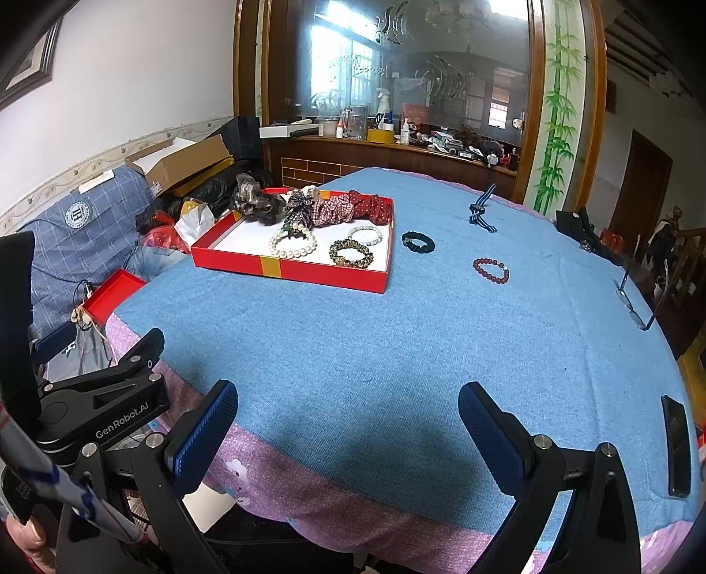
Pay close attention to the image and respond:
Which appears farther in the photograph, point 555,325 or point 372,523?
point 555,325

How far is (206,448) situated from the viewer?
74mm

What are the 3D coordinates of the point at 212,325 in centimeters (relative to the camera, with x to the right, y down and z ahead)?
(-14.1, 2.1, 25.8)

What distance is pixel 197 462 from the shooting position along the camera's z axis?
67 mm

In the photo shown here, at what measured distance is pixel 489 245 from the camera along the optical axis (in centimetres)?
44.4

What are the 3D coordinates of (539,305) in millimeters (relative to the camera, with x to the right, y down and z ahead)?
(272, -1, 316)

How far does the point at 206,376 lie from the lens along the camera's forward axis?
20.6 cm

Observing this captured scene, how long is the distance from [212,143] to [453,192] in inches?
39.24

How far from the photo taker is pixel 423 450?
17.2cm

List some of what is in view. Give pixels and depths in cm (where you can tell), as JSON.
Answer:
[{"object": "gold-black bracelet", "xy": [351, 254]}, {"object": "black bracelet", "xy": [418, 242]}, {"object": "red box tray", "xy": [309, 274], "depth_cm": 31.0}, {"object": "blue table cloth", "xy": [375, 353], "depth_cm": 24.4}, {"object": "dark phone", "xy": [677, 446]}, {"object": "blue striped band", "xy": [475, 214]}]

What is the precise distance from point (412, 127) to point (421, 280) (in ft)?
3.135

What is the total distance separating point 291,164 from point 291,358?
124.3cm

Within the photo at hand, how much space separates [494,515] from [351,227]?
421 millimetres

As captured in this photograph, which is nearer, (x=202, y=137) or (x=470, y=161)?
(x=470, y=161)

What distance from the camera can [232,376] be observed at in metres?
0.212

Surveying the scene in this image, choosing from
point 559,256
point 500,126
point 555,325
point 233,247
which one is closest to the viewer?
point 555,325

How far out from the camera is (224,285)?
1.021 feet

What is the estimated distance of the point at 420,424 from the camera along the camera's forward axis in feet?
0.622
